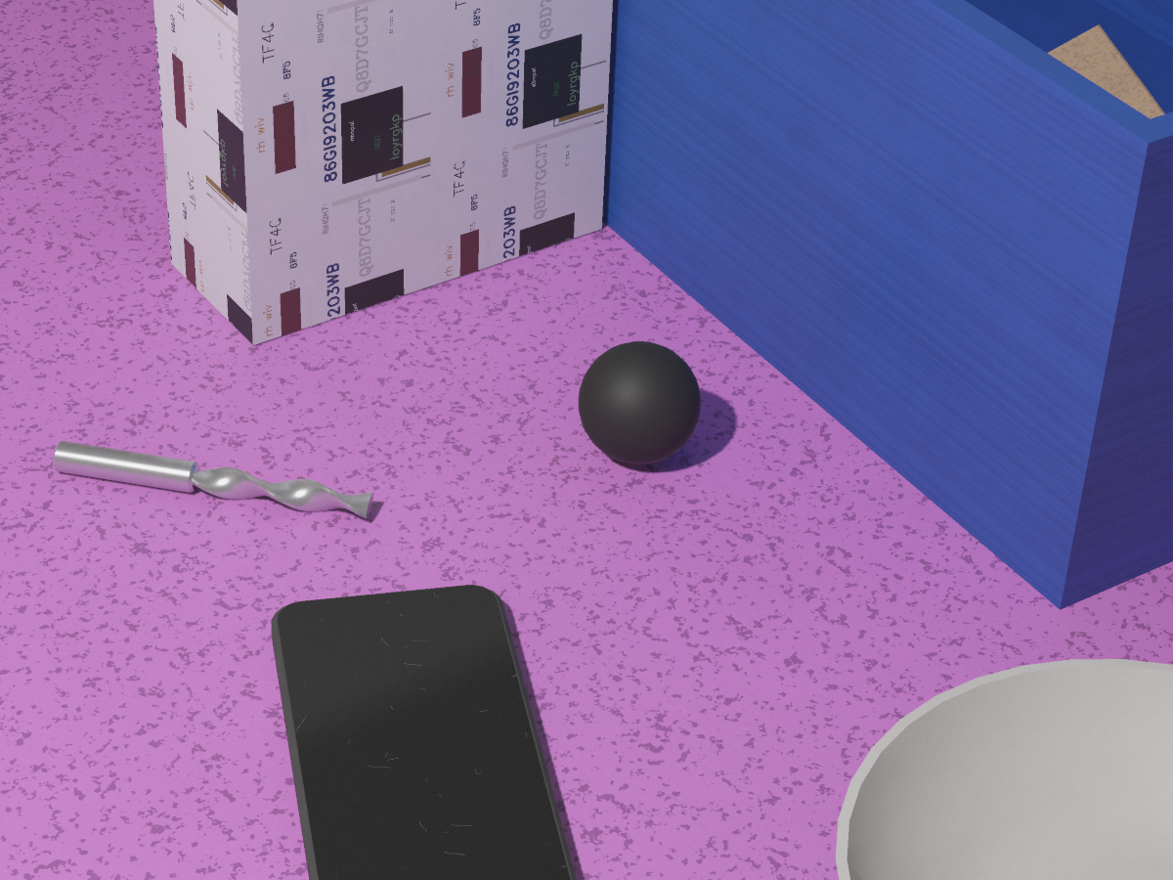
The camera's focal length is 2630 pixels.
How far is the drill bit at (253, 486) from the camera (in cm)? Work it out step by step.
Real span ≈ 10.7 cm
Opposite edges: (53, 454), (370, 505)
Apparent span = √((370 - 53)² + (505 - 454)²) = 321 px
Depth = focal length × real span / apparent span = 2630 × 10.7 / 321 = 87.7 cm
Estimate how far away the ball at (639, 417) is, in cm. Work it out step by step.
Real span ≈ 4.0 cm
Opposite edges: (639, 341), (639, 463)
Apparent span = 463 - 341 = 122 px
Depth = focal length × real span / apparent span = 2630 × 4.0 / 122 = 86.2 cm
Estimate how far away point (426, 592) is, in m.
0.81
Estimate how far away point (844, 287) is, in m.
0.88
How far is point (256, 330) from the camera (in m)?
0.93
